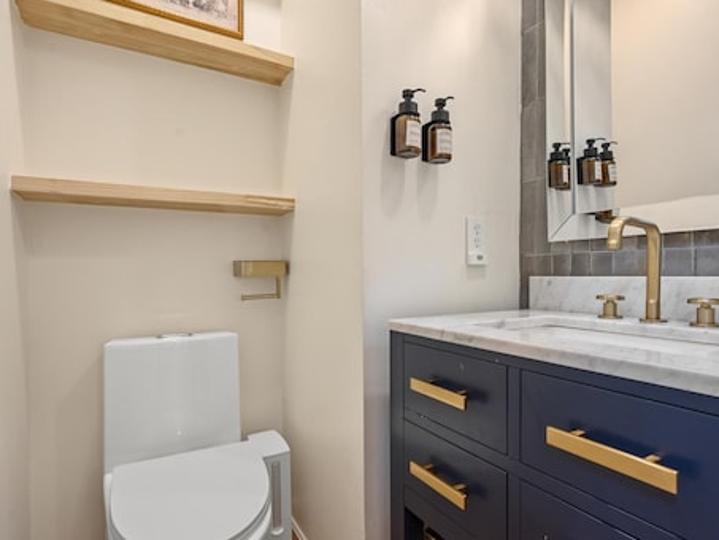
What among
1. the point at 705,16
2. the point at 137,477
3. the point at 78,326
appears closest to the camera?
the point at 705,16

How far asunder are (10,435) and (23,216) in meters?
0.67

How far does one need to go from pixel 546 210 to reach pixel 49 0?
166 cm

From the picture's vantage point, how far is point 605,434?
647 mm

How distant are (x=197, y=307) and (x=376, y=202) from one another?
35.7 inches

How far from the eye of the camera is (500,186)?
4.81 ft

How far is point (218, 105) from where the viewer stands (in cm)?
174

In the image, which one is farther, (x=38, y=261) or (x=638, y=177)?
(x=38, y=261)

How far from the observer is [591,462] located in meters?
0.66

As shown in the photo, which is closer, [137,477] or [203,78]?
[137,477]

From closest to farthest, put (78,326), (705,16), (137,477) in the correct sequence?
(705,16) → (137,477) → (78,326)

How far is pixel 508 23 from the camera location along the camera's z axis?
1477 millimetres

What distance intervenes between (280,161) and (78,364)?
3.48 feet

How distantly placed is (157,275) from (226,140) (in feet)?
1.97

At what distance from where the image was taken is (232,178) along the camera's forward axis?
177 cm

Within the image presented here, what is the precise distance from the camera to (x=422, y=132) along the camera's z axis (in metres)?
1.27

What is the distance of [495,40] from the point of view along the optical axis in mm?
1451

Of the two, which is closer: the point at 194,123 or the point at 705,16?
the point at 705,16

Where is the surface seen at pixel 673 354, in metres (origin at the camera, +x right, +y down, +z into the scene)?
(0.47, 0.13, 0.61)

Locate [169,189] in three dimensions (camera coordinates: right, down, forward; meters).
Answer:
(-0.65, -0.28, 1.50)

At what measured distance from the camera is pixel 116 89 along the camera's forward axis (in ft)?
5.21

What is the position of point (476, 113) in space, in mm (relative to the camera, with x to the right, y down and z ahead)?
(398, -525, 1409)

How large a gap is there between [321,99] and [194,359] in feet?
3.33
